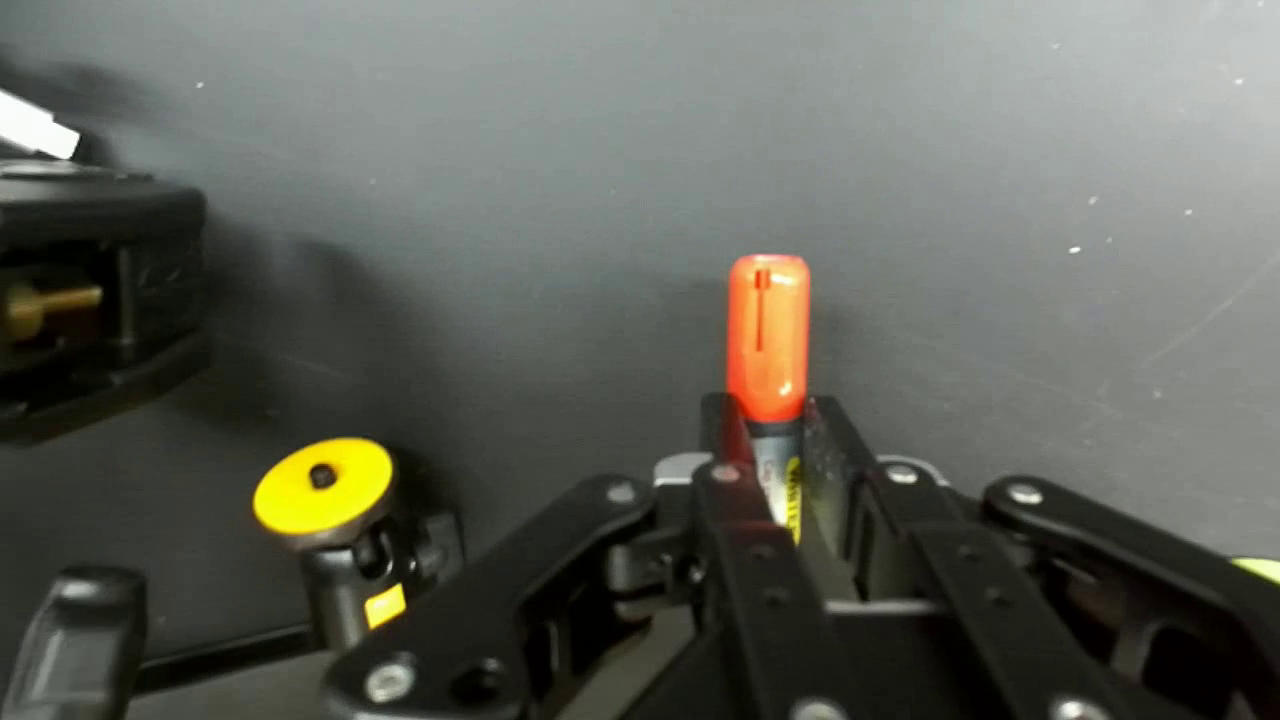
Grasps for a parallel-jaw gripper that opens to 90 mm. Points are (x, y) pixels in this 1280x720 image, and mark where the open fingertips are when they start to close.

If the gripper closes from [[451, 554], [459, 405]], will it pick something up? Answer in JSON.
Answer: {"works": false, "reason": "slips"}

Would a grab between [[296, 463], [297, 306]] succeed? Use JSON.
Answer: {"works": false, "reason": "finger_hits_object"}

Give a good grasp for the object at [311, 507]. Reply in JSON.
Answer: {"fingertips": [[339, 392], [364, 538]]}

